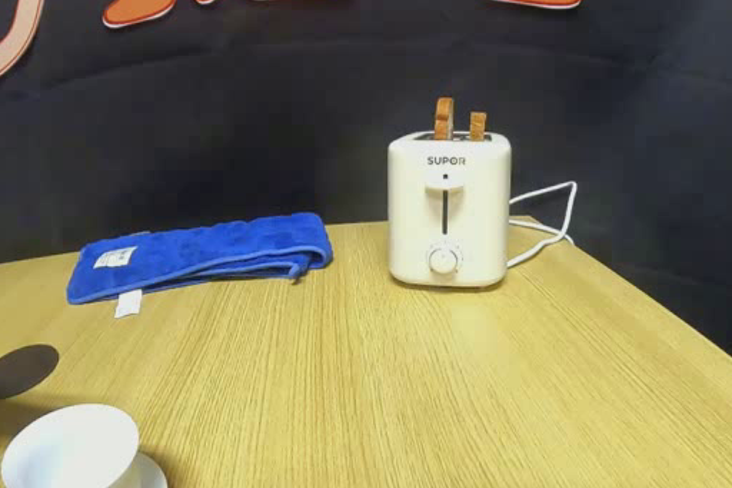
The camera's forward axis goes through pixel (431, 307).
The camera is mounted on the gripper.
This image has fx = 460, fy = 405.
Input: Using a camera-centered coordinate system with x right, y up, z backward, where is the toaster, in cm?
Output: (2.1, 16.4, -44.0)
